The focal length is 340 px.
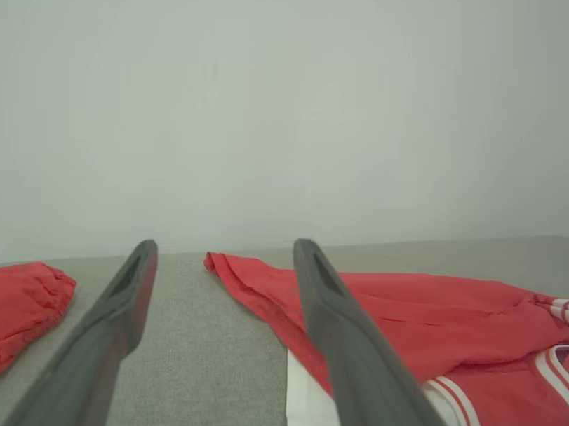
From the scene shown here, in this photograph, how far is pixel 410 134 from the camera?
27.46 inches

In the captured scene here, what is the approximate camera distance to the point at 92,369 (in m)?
0.06

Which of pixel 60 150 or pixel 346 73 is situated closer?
pixel 60 150

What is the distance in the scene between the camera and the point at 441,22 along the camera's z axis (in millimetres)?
647

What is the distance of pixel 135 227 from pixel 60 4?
14.17 inches

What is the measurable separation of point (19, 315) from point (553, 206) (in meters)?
1.02

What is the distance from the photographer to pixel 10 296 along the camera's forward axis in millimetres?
244

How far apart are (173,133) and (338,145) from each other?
0.975ft

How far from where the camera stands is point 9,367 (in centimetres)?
23.6

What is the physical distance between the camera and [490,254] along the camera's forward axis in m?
0.55

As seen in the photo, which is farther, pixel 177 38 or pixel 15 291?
pixel 177 38

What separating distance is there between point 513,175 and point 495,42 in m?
0.27

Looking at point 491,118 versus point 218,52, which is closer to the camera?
point 218,52

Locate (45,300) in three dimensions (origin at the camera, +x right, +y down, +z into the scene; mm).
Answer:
(-214, 78, 269)

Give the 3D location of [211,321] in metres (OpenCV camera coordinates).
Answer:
(-0.070, 0.106, 0.319)

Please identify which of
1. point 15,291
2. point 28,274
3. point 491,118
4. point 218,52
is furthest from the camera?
point 491,118

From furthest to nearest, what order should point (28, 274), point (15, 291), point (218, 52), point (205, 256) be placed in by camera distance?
point (218, 52) > point (205, 256) > point (28, 274) > point (15, 291)

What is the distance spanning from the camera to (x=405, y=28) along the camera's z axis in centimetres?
63.2

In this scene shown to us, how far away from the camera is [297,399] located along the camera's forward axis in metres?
0.25

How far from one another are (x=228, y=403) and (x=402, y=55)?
625 millimetres

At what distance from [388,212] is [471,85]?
27.1 cm

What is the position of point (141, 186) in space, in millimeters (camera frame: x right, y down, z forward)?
(-248, -49, 572)

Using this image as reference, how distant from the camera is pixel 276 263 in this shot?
1.473ft
